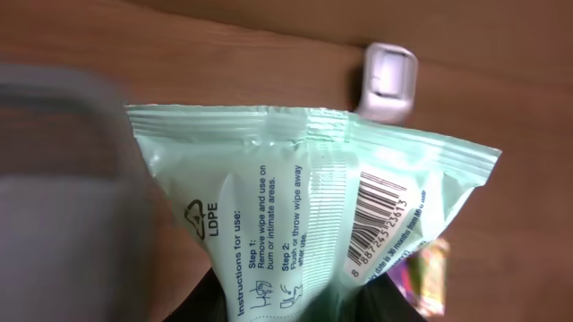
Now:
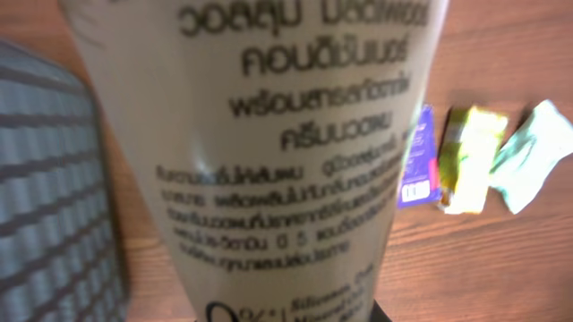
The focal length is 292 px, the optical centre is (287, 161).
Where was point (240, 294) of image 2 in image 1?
moved
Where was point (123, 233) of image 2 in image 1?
out of view
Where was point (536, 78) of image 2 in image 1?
[462, 214]
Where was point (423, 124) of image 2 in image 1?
hidden
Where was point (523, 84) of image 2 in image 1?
[455, 217]
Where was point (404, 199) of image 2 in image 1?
hidden
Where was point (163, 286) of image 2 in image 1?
out of view
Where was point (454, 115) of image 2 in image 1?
hidden
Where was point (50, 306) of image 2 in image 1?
out of view
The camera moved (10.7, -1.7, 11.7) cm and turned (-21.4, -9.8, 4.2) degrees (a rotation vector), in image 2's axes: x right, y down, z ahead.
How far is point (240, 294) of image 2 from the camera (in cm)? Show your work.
In image 1: it moved, so can't triangulate
Depth ≈ 5.5 cm
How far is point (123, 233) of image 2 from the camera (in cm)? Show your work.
In image 1: out of view, so can't triangulate
Depth ≈ 39.1 cm
